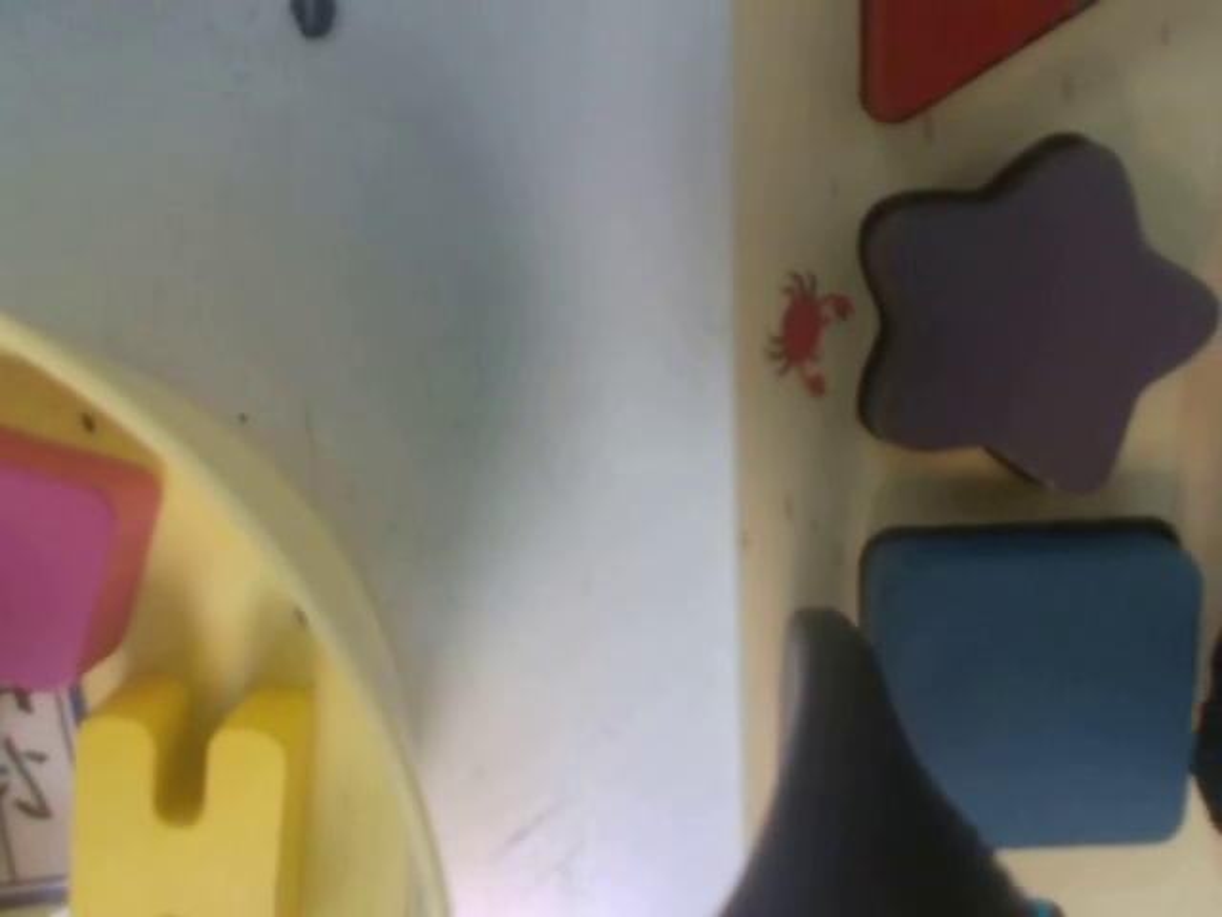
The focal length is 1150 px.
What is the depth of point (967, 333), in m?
0.119
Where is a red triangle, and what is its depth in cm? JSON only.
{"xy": [946, 46], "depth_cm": 11.7}
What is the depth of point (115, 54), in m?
0.123
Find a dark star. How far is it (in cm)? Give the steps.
Pixel: (1022, 316)
Edges: (859, 256), (1200, 347)
Apparent span = √((1200 - 859)² + (347 - 256)²) = 353 px
Real span ≈ 3.6 cm
Depth = focal length · real span / apparent span = 1150 · 3.6 / 353 = 11.7 cm
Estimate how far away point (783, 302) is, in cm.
12.5
